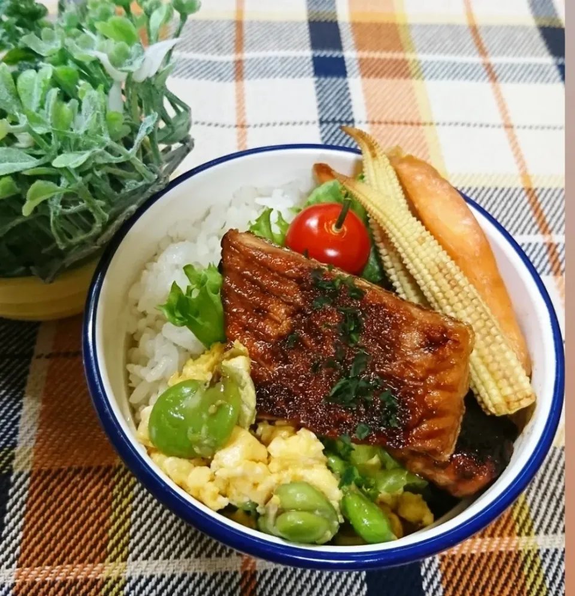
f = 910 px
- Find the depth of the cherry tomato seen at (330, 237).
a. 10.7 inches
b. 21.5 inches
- a
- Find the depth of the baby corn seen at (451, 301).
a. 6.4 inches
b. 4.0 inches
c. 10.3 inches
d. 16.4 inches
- c
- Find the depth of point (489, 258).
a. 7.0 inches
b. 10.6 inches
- b
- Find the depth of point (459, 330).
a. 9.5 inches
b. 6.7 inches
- a
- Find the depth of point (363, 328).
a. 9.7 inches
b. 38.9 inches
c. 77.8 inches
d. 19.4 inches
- a
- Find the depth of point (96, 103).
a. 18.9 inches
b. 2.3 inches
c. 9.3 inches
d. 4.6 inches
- c
